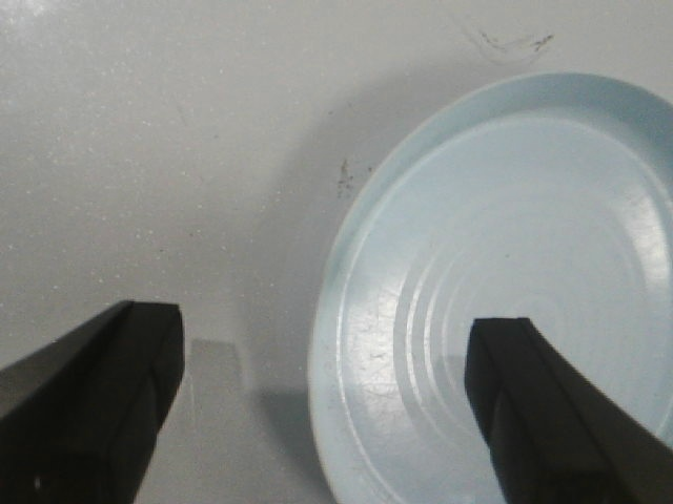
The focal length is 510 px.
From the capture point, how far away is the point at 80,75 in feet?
0.499

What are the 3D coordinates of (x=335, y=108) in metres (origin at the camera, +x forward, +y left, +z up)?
(0.174, 0.000, 0.040)

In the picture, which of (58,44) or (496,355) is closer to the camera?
(496,355)

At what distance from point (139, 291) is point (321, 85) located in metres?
0.088

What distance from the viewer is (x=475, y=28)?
0.187 m

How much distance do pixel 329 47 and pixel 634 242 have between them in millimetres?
145

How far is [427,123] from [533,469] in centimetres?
12.4

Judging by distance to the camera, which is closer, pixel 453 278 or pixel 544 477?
pixel 544 477

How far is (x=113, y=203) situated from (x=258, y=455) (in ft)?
0.308

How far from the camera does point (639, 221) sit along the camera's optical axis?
0.211 metres

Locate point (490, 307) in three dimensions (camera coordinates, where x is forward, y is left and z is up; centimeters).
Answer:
(19.3, -5.7, -2.9)

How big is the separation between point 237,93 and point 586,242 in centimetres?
14.4

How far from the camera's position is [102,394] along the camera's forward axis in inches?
3.14

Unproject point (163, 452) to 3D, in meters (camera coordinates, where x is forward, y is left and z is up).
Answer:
(0.163, 0.055, -0.070)

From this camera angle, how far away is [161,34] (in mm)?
158

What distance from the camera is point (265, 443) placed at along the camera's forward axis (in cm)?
17.2

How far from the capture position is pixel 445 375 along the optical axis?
0.189 metres

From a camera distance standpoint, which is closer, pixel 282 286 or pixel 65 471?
pixel 65 471

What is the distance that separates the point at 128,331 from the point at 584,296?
17.4 centimetres

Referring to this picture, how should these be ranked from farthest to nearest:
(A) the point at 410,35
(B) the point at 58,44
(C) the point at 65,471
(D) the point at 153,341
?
(A) the point at 410,35, (B) the point at 58,44, (D) the point at 153,341, (C) the point at 65,471

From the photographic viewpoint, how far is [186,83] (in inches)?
6.32

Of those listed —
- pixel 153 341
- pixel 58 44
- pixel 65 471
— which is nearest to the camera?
pixel 65 471

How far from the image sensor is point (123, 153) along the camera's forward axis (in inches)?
6.14
